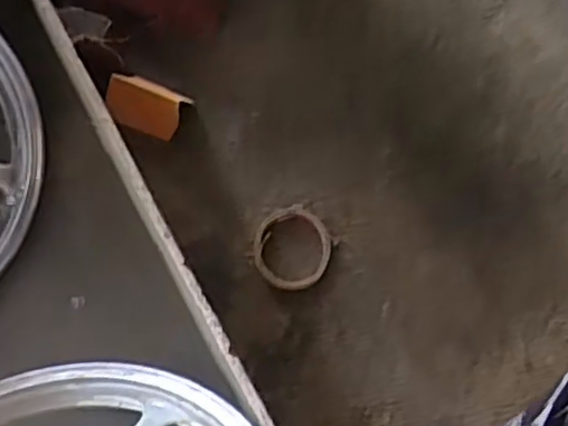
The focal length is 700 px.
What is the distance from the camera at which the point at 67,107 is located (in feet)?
2.496

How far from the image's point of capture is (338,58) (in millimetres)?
840

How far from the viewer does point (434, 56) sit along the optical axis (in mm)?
855

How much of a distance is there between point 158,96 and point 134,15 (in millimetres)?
142

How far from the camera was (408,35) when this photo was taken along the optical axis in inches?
34.02

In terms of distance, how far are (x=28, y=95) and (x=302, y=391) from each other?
41.7cm

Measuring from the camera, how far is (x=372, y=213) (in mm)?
761

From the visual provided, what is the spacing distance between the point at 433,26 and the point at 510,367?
42.2cm

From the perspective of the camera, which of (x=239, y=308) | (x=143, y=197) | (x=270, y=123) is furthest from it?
(x=270, y=123)

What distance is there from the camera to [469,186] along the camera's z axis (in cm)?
77.3

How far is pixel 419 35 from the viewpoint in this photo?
34.01 inches

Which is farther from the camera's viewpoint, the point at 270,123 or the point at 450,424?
the point at 270,123

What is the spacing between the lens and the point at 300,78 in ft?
2.704

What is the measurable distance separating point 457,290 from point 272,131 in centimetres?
26.9

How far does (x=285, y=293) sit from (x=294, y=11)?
348mm

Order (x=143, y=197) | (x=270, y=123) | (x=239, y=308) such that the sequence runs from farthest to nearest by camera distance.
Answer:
1. (x=270, y=123)
2. (x=239, y=308)
3. (x=143, y=197)

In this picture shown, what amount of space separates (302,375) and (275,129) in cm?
27.7

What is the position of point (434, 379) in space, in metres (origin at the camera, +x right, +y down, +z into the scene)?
(0.152, 0.168, 0.696)

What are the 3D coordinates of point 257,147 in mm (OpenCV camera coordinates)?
(-29, -74, 788)

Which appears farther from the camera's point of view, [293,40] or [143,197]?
[293,40]

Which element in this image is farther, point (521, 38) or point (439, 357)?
point (521, 38)

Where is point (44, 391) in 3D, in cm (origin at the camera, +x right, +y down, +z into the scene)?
(-22.4, 16.7, 65.1)

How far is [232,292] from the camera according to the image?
2.390ft
